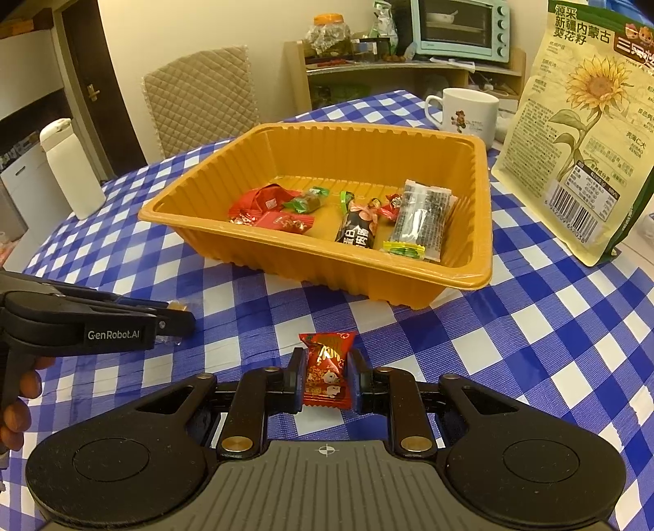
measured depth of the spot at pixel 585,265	21.4 cm
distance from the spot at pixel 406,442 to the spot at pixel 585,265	28.4 cm
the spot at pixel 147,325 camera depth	13.4 cm
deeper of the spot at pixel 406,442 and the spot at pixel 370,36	the spot at pixel 370,36
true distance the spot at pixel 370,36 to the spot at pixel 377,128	107.6 cm
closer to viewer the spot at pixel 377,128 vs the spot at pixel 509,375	the spot at pixel 509,375
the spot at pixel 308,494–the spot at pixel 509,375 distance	17.2 cm
